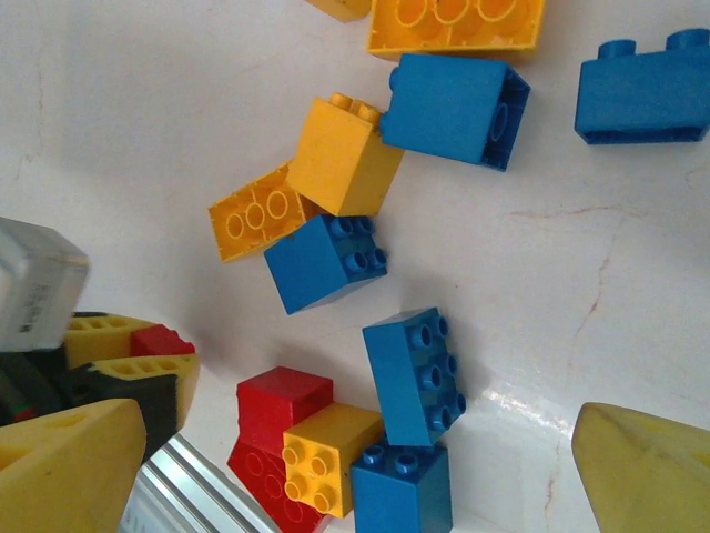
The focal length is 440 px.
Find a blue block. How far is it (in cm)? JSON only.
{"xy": [457, 108], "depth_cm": 14.2}
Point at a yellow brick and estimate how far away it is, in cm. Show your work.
Location: (322, 446)
Edge pixels: (304, 502), (345, 405)
Size in pixels = √((345 - 304)² + (502 - 405)²) = 105 px
Actual size ≈ 4.7 cm
Distance from the camera = focal length · actual size / size in pixels = 440 · 4.7 / 105 = 19.7 cm
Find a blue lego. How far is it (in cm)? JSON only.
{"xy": [413, 365], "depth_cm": 16.3}
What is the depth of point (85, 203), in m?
0.36
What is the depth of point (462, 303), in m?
0.18
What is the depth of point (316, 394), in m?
0.22
